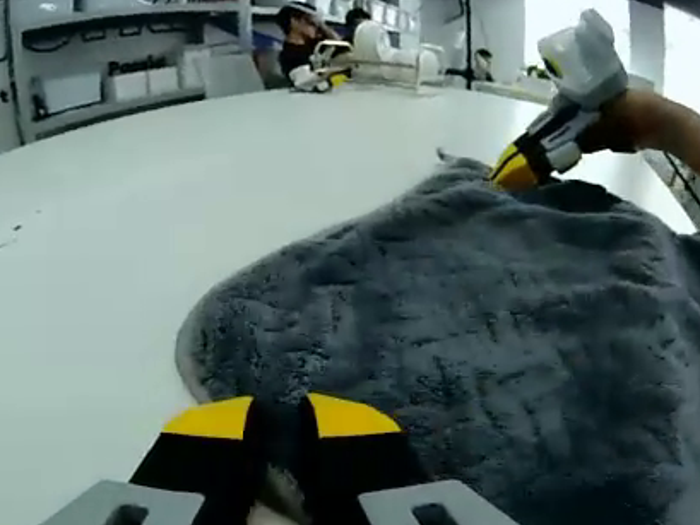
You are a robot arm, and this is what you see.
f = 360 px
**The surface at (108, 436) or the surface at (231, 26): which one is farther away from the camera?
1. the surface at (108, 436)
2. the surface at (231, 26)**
2

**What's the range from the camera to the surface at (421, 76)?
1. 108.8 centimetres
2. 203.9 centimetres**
1

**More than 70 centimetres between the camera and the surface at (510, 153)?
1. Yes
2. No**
2

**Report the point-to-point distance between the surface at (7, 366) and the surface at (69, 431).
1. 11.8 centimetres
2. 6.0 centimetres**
2

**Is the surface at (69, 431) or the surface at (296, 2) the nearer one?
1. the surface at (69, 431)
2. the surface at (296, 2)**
1

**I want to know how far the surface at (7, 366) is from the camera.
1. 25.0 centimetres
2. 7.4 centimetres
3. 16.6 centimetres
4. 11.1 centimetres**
4

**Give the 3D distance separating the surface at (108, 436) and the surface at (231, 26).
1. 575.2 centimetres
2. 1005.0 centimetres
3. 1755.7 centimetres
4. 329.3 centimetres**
4

